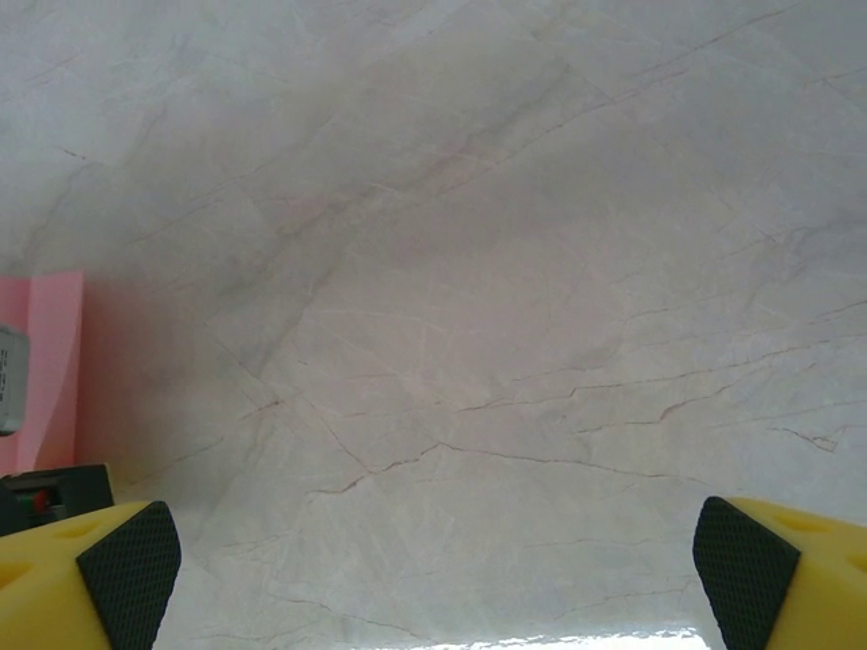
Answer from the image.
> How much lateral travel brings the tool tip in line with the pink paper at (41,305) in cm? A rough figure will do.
23 centimeters left.
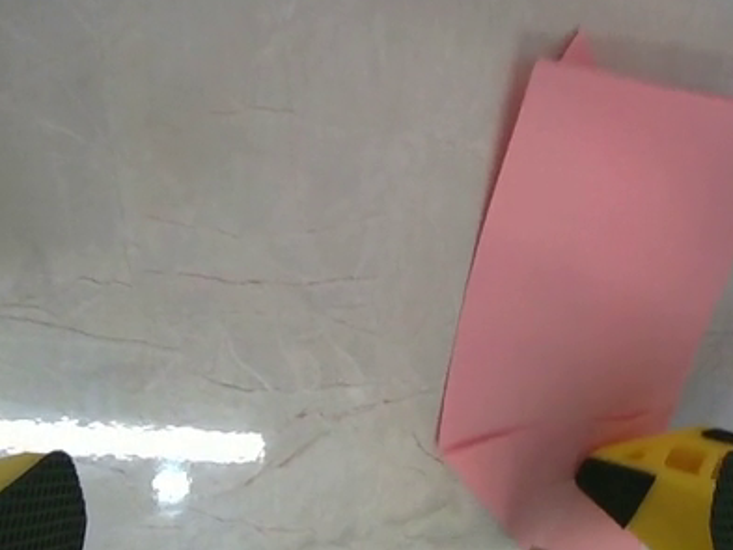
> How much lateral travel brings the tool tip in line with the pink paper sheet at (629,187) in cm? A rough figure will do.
7 centimeters right.
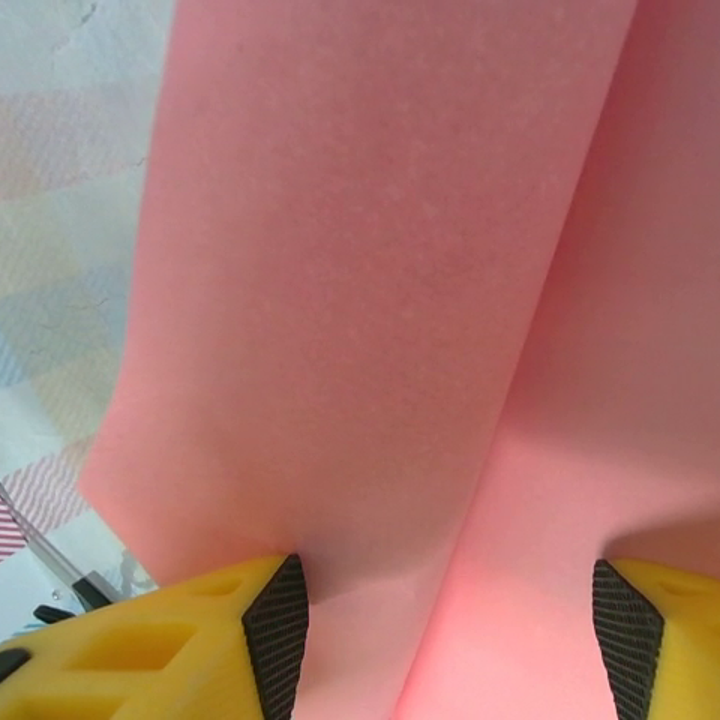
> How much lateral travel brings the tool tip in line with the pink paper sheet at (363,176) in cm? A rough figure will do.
1 centimeter left.
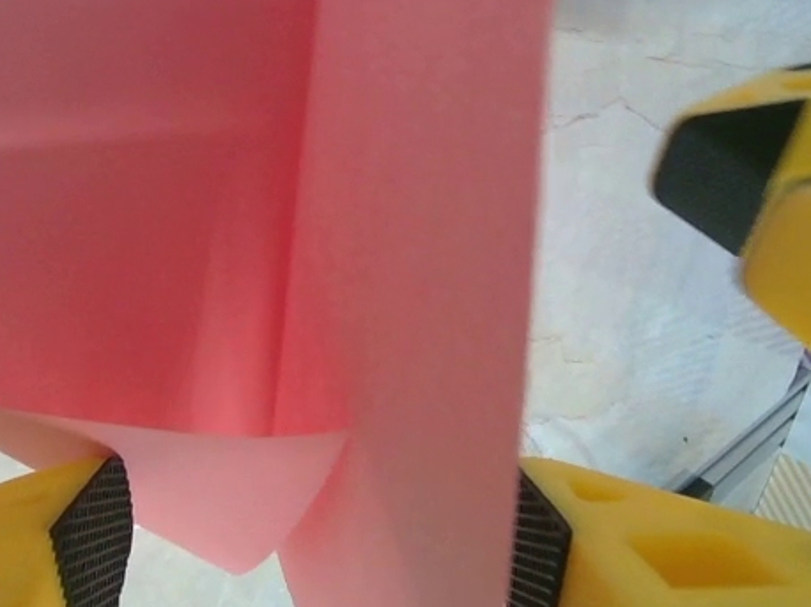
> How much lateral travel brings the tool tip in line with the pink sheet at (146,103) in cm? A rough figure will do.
3 centimeters left.
